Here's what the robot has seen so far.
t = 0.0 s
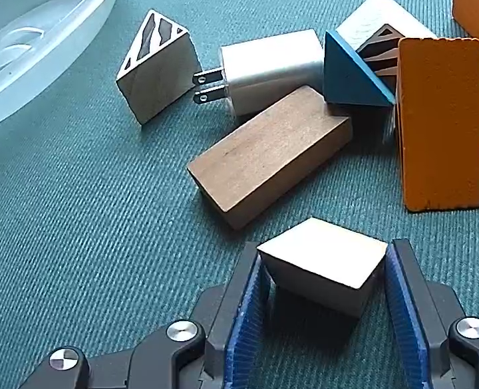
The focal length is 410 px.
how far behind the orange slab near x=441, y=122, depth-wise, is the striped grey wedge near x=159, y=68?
56 mm
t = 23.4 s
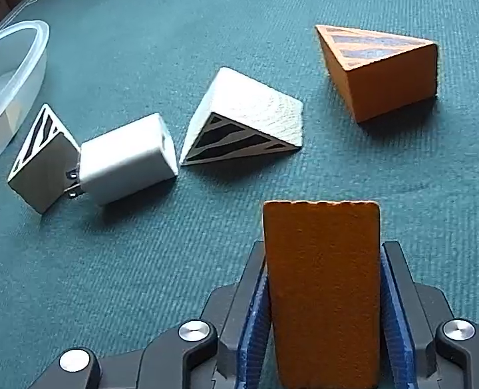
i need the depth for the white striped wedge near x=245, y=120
163 mm
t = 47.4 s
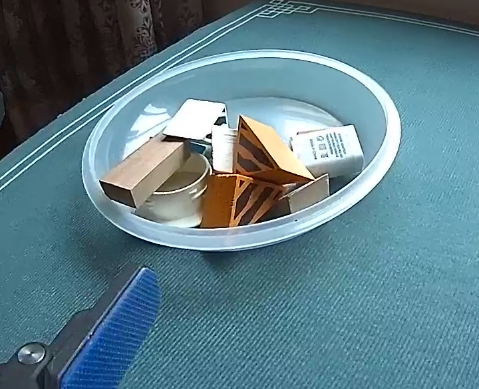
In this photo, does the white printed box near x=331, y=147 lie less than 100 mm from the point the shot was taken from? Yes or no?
no
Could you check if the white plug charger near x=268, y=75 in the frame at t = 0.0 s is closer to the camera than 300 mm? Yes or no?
yes
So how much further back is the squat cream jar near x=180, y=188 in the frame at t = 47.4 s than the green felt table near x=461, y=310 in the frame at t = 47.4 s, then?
72 mm
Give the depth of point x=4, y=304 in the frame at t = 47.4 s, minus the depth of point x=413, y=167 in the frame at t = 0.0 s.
103 mm
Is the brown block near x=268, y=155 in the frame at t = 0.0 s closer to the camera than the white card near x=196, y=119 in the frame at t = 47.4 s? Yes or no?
yes
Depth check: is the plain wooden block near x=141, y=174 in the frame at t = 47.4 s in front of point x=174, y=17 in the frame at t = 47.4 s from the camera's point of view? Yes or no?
yes
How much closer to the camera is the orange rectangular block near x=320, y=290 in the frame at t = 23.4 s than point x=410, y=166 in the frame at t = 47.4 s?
161 mm
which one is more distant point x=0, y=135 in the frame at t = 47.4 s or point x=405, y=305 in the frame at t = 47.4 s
point x=0, y=135 in the frame at t = 47.4 s
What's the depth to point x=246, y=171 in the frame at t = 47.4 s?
236 mm
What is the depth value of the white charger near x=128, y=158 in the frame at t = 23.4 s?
172 mm
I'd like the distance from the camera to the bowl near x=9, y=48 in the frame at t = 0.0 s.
287 mm
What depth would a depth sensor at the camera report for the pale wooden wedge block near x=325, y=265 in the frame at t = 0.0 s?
108 mm
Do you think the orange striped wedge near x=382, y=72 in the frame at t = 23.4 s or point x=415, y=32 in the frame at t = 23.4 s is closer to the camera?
the orange striped wedge near x=382, y=72 in the frame at t = 23.4 s
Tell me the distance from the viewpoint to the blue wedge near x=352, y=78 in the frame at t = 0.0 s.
137 mm
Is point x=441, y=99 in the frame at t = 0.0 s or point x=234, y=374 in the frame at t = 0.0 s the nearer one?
point x=234, y=374 in the frame at t = 0.0 s
